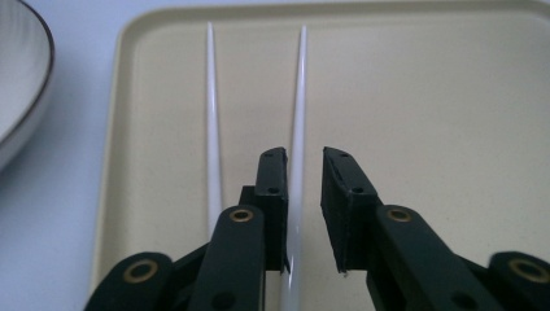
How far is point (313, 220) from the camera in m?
0.126

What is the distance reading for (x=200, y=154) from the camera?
142mm

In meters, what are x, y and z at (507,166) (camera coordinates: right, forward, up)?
(0.132, 0.158, -0.006)

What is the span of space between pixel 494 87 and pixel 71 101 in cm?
27.2

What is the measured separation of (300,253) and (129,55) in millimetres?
154

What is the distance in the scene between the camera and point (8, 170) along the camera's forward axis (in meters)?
0.130

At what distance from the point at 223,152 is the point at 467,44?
21.7cm

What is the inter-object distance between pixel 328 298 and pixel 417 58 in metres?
0.181

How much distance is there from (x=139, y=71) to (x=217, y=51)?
5.1cm

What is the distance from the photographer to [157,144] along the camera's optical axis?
0.143 m

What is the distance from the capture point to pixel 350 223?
7.4cm

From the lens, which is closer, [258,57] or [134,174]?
[134,174]

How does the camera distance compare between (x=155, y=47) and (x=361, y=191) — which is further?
(x=155, y=47)

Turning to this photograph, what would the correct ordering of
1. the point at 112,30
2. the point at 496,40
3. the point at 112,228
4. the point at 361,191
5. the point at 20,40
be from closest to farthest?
the point at 361,191 → the point at 112,228 → the point at 20,40 → the point at 112,30 → the point at 496,40

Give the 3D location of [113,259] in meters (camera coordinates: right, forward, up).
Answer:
(-0.062, 0.108, -0.040)

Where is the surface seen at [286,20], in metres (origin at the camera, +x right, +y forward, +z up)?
(0.008, 0.214, 0.104)

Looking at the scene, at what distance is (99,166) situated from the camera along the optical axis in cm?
13.5

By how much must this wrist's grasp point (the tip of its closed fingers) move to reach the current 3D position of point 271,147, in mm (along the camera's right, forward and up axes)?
(-11, 36, 12)

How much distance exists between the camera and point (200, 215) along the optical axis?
0.409ft

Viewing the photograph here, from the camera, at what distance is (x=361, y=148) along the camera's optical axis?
0.509ft

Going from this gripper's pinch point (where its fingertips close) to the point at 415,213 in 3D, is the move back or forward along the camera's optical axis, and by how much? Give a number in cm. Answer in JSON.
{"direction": "back", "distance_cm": 4.3}

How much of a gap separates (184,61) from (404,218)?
0.161 meters

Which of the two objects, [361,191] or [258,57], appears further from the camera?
[258,57]

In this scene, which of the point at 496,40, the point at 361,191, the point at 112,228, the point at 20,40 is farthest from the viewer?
the point at 496,40

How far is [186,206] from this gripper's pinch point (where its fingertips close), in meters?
0.053

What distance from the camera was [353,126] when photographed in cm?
16.3

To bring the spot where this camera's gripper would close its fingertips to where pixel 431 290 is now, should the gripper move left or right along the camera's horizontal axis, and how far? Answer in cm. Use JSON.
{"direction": "right", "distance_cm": 1.7}
